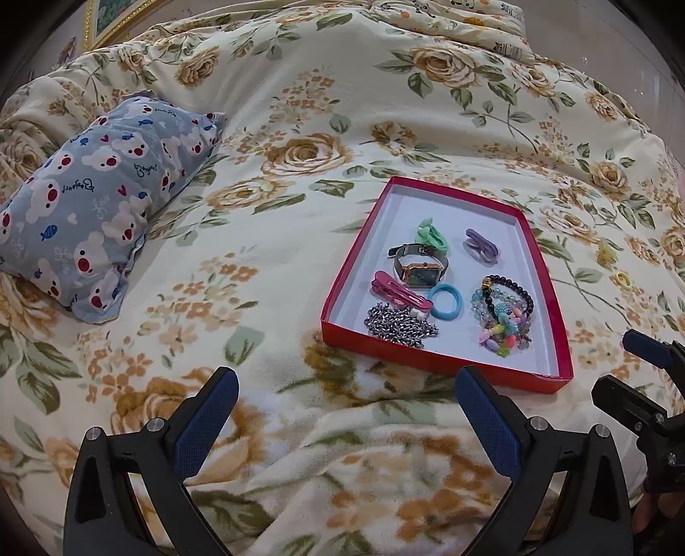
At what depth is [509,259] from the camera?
0.933ft

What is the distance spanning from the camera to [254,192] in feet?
1.45

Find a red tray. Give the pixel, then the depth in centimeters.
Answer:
(428, 210), 35.4 centimeters

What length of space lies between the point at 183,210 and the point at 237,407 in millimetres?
422

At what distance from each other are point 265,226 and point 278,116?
31.4 centimetres

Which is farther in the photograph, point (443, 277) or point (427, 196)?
point (427, 196)

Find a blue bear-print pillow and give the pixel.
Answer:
[99, 205]

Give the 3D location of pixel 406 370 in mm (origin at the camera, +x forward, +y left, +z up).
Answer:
(193, -46, -60)

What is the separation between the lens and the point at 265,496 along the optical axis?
5.08 inches

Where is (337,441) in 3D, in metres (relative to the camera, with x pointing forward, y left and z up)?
(0.159, 0.007, -0.101)

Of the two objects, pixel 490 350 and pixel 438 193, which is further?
pixel 438 193

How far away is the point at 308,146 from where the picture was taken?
0.49m

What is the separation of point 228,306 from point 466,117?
0.61 meters

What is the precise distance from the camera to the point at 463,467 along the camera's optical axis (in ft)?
0.43

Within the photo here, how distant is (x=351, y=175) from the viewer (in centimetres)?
46.3

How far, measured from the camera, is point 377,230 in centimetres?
31.2

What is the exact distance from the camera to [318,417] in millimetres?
187

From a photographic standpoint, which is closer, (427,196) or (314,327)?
(314,327)

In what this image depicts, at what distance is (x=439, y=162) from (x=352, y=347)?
1.566 ft
